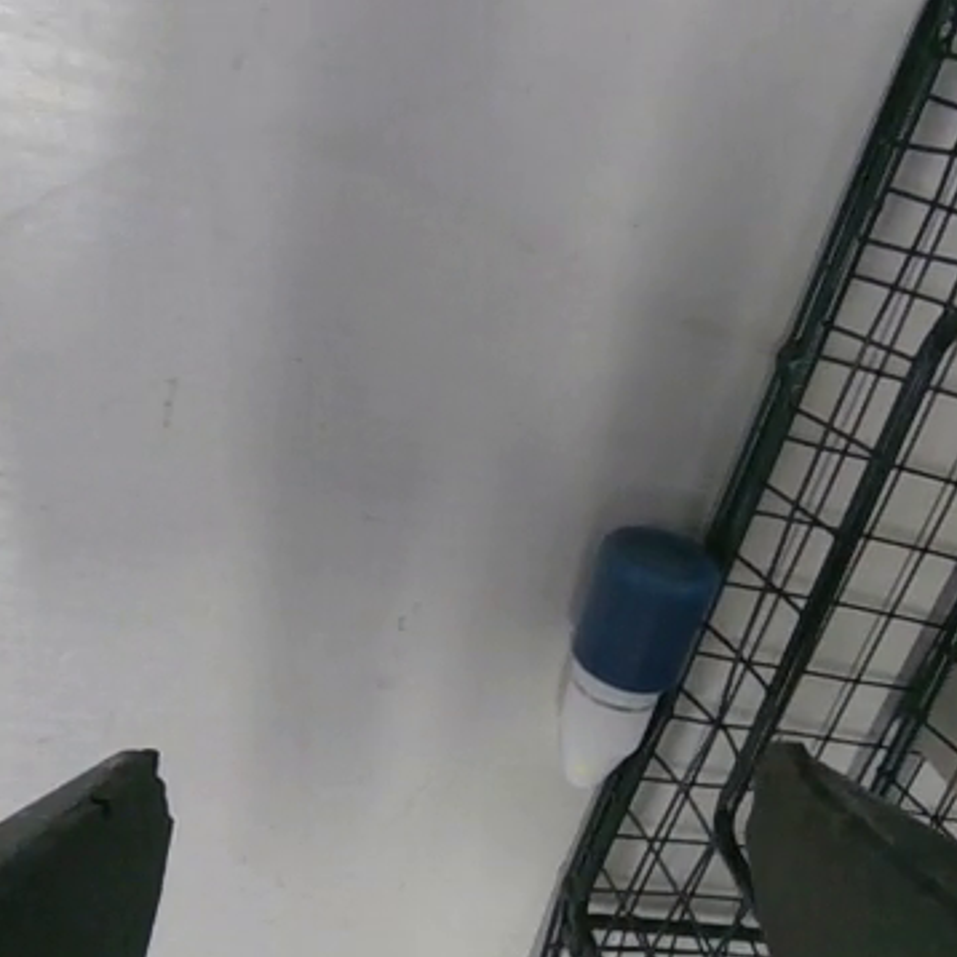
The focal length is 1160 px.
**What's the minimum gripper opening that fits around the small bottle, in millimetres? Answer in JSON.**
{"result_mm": 20}

